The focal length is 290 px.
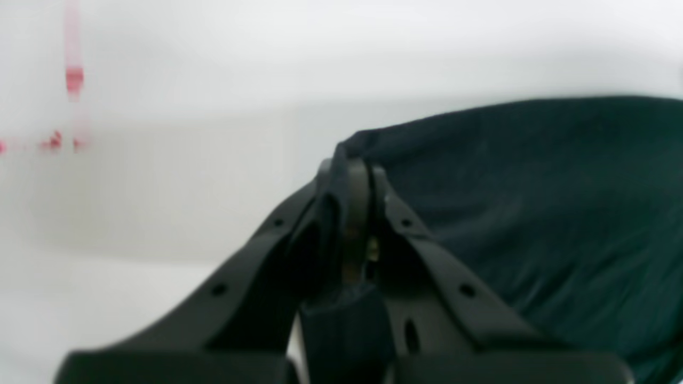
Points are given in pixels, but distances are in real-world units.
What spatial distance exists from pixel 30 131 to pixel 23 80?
0.099 feet

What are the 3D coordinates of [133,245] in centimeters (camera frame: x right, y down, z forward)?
(-13.5, 3.2, 18.2)

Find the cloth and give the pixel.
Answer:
[533,203]

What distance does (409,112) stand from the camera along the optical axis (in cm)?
18.7

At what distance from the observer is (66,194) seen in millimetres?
177

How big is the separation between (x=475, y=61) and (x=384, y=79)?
62mm

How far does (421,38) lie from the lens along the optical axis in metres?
0.186

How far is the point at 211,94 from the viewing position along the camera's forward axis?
17.9cm

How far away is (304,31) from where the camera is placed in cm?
17.9

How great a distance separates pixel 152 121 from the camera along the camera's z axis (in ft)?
0.583

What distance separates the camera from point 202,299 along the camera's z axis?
61 mm

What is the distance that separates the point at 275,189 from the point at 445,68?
0.443ft

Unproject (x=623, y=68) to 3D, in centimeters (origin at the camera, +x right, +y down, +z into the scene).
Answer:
(19.5, -9.0, 20.0)

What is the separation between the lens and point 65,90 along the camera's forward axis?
0.171 metres

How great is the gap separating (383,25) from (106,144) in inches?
7.37
